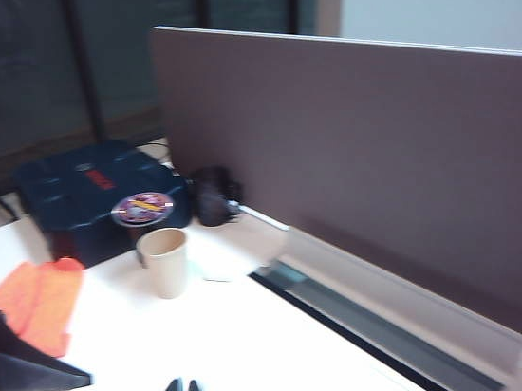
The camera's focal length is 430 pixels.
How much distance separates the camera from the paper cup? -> 68.6 cm.
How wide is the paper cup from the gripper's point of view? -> My estimate is 6.3 cm.
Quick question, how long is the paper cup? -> It measures roughly 10.7 cm.
